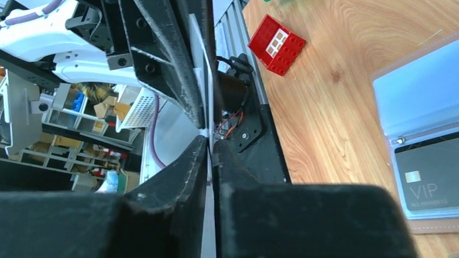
Input: Distance between end-effector fingertips and the red brick located at (277,44)? Tell me briefly.
Output: 32.8 centimeters in a straight line.
Input: Give the lateral move that would center the gripper on the black VIP card located at (455,172). Tell me briefly.
Output: That's 18.0 centimeters right.
Input: Along the approach vector, what's the offset from the TCP to the black VIP card located at (455,172)? Tell me briefly.
Output: The black VIP card located at (455,172) is 1.6 centimeters ahead.
